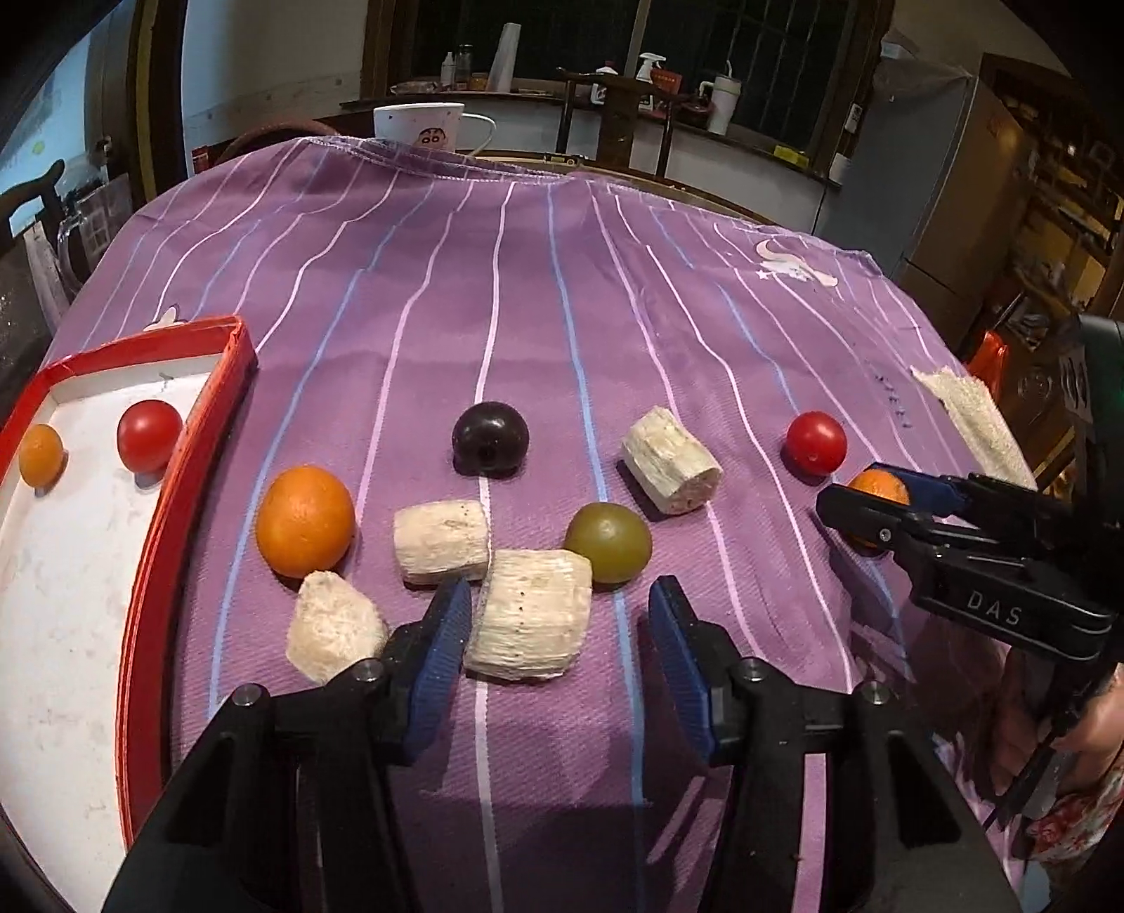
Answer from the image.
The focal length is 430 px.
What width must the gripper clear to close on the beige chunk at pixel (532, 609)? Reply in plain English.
I'd say 28 mm.

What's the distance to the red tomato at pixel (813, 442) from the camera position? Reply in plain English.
Maybe 173 mm.

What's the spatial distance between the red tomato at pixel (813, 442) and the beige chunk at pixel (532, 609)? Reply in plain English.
Just about 150 mm.

